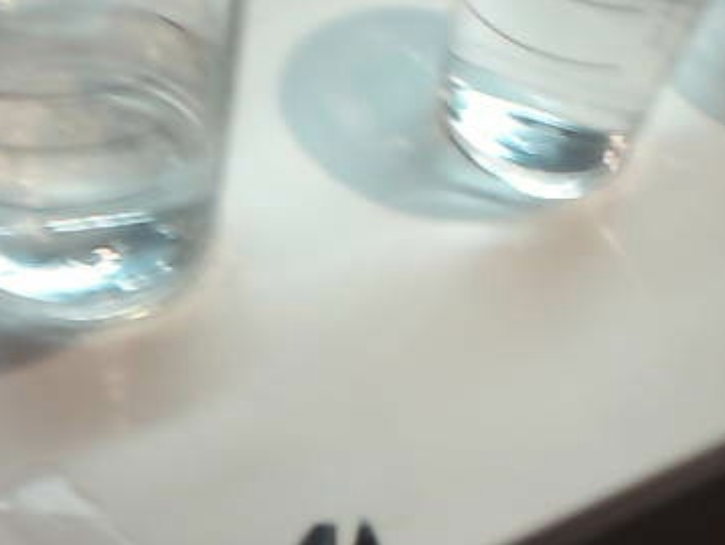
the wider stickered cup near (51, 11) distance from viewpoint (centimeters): 15.3
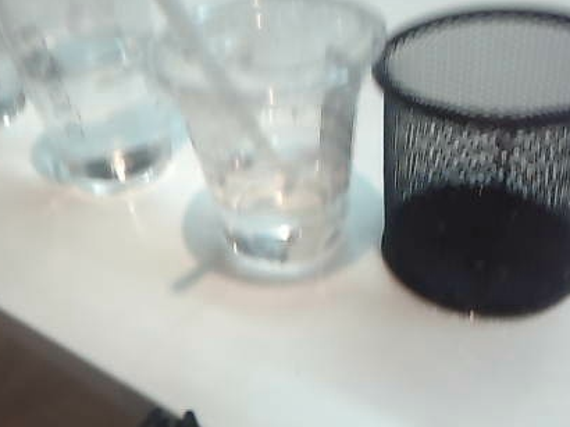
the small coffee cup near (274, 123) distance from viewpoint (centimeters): 22.9
